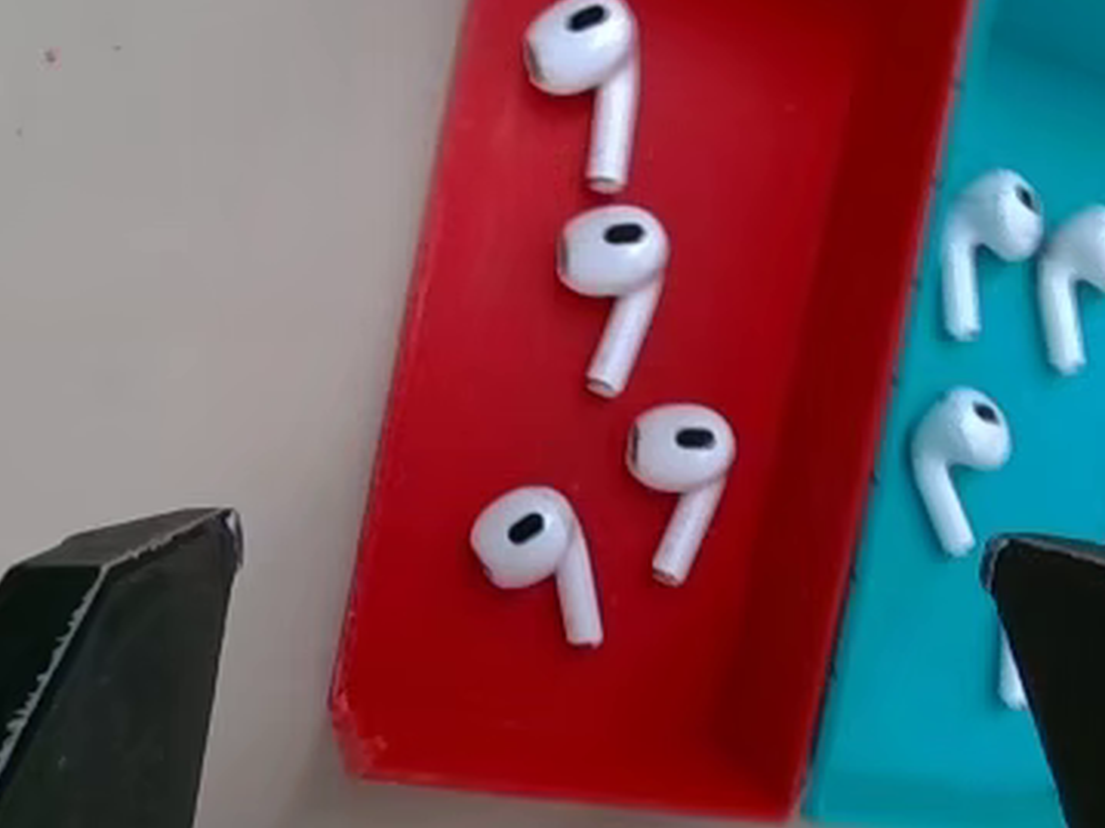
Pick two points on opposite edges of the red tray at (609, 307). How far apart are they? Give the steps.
True size: about 7.9 cm
Endpoints: (418, 268), (891, 365)
Size in pixels = sqrt((891 - 418)^2 + (365 - 268)^2) = 483 px
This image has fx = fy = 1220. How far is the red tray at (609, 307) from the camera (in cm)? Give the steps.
Distance from the camera = focal length * true size / size in pixels = 1220 * 7.9 / 483 = 20.0 cm
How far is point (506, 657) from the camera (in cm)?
21.2
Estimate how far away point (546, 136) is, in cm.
20.5
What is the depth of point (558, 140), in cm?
20.5
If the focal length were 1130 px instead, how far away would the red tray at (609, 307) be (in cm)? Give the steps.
Distance from the camera = focal length * true size / size in pixels = 1130 * 7.9 / 483 = 18.5 cm
